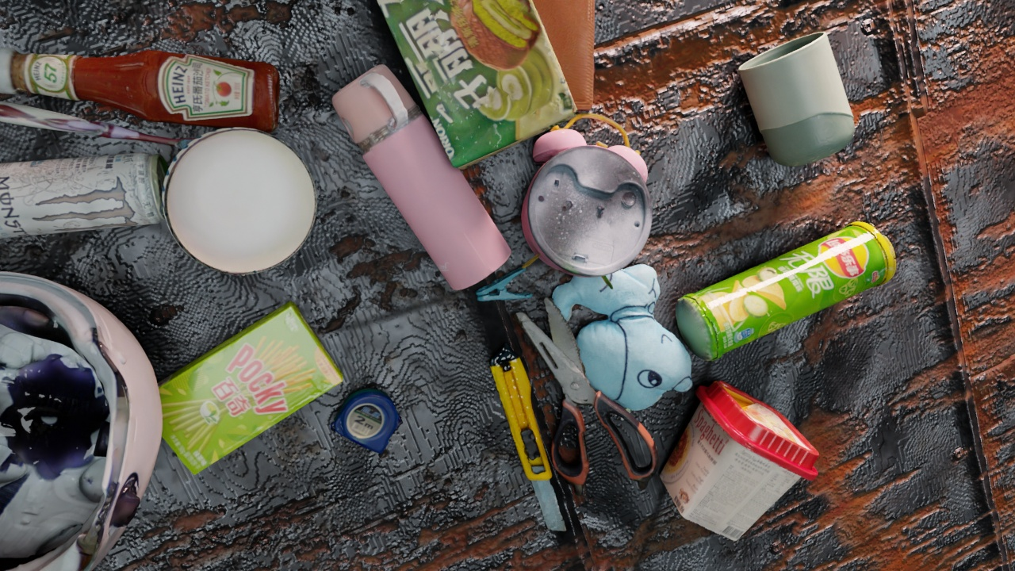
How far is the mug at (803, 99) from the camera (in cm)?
71.0
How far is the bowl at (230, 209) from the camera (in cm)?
59.7
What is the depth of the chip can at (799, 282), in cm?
74.1
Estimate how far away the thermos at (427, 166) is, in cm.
62.8
